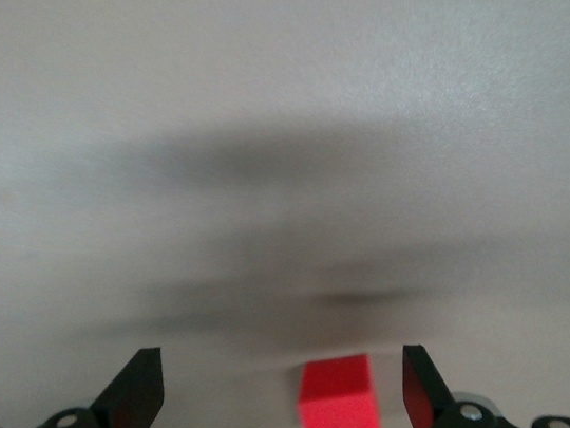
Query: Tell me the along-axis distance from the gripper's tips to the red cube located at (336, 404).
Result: 24 millimeters or so.
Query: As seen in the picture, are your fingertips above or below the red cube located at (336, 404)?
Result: In the picture, the fingertips are above the red cube located at (336, 404).
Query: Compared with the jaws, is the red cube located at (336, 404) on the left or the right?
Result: Right!
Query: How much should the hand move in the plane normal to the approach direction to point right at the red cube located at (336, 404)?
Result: Move the gripper 24 millimeters to the right and 38 millimeters down.
